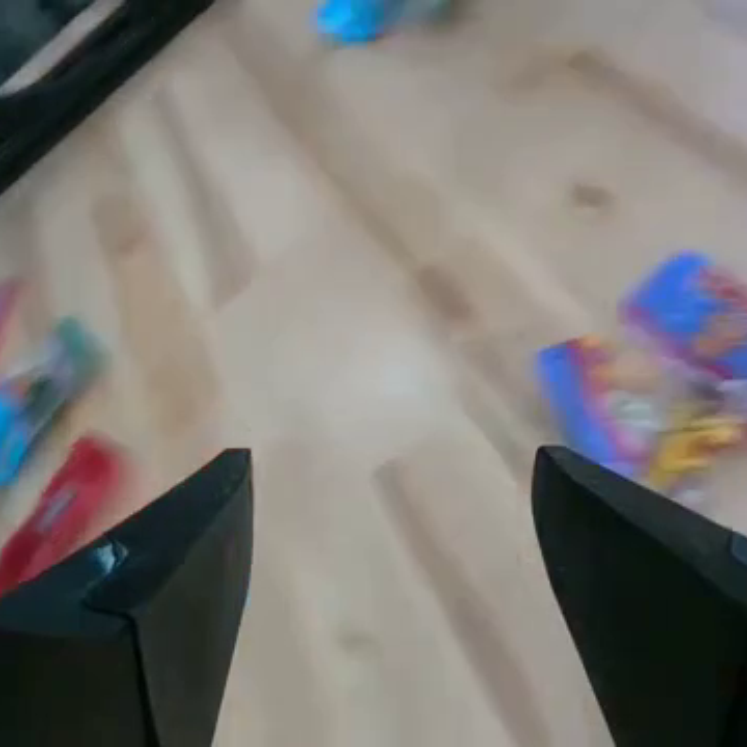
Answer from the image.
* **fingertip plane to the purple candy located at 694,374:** 9.4 cm
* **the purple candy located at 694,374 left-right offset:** right 9.4 cm
